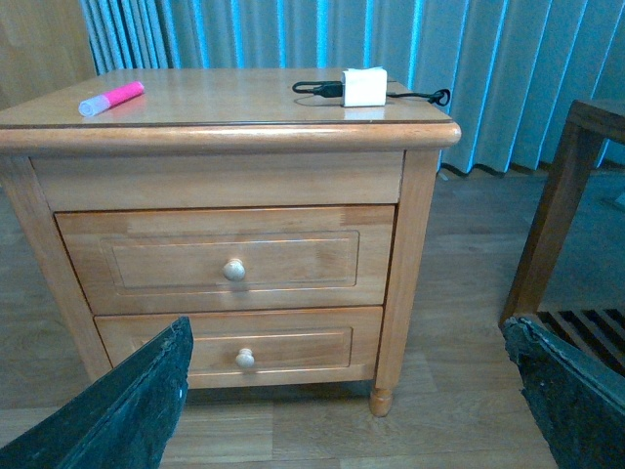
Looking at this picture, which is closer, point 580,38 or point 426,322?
point 426,322

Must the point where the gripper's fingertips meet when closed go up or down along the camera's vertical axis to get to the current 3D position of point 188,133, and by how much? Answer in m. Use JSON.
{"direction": "up", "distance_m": 0.123}

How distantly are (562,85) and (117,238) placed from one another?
164.0 cm

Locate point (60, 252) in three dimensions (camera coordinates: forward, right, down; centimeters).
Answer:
(43.8, -28.8, 1.5)

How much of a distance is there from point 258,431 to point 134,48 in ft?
4.041

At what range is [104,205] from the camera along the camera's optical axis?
1.350 feet

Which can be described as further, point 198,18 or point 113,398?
point 198,18

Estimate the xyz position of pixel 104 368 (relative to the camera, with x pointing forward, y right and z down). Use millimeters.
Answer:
(544, -294, 183)

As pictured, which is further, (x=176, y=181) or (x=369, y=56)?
(x=369, y=56)

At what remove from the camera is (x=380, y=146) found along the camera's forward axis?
0.389 metres

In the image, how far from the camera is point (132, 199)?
41.0 cm

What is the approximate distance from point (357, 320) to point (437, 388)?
29.2 cm

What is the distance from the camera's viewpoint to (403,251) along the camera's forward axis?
470mm

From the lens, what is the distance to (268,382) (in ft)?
1.915

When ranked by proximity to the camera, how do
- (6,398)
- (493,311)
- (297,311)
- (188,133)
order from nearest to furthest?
1. (188,133)
2. (297,311)
3. (6,398)
4. (493,311)

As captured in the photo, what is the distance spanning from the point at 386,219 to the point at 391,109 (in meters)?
0.121

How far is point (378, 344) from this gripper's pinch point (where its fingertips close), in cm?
48.0

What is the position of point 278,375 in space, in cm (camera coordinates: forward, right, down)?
(57.7, -5.1, 20.3)

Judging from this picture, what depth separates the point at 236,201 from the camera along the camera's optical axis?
420 millimetres

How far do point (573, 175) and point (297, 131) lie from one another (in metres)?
0.520

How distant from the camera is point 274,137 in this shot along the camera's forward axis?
37.3 cm

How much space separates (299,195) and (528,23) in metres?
1.332

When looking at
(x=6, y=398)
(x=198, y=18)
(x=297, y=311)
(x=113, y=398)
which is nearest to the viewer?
(x=113, y=398)

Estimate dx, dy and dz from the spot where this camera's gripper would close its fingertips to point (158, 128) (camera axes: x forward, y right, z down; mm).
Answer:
(266, -155, -128)

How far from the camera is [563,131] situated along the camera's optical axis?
24.67 inches

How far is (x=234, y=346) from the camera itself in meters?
0.536

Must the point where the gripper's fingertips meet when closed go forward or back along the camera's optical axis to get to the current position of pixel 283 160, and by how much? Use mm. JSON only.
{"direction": "forward", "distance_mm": 297}
